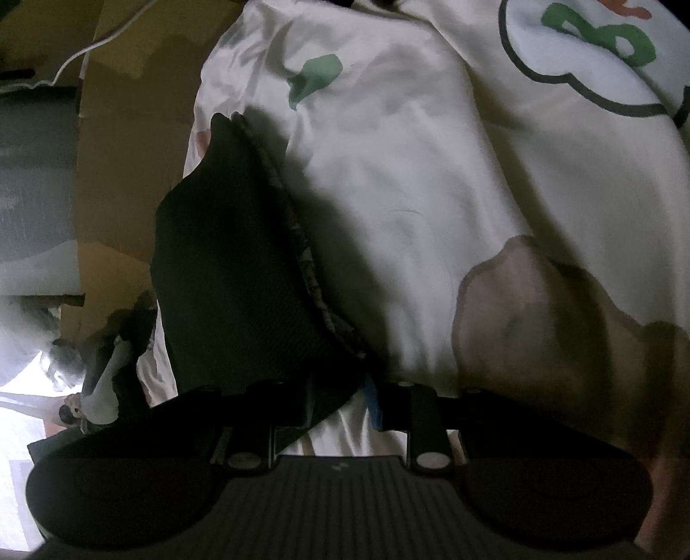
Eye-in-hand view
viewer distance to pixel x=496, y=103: 3.8 inches
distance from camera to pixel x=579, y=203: 3.0 inches
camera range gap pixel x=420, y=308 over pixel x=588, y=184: 2.1 inches
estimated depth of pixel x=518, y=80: 3.4 inches
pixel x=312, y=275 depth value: 6.1 inches
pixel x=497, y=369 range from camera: 3.9 inches
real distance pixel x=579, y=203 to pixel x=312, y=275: 4.6 inches
